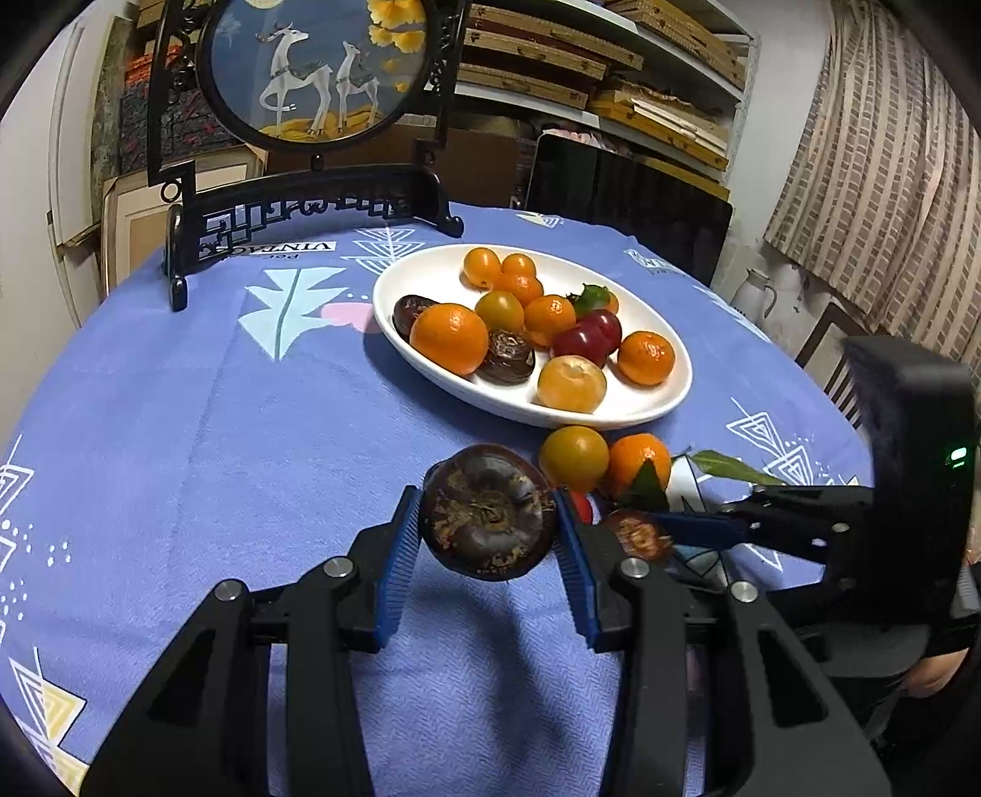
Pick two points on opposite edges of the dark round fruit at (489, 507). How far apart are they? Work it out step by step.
Physical size ≈ 4.1 cm
Opposite edges: (480, 580), (498, 445)
Apparent size = √((498 - 480)² + (580 - 445)²) = 136 px
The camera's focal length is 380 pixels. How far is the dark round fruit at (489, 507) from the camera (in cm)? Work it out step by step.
Distance = focal length × physical size / apparent size = 380 × 4.1 / 136 = 11.5 cm
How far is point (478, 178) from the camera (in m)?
1.10
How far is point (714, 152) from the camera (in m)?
1.14
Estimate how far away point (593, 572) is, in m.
0.08
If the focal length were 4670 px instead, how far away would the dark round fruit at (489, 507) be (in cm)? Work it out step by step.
Distance = focal length × physical size / apparent size = 4670 × 4.1 / 136 = 140.8 cm
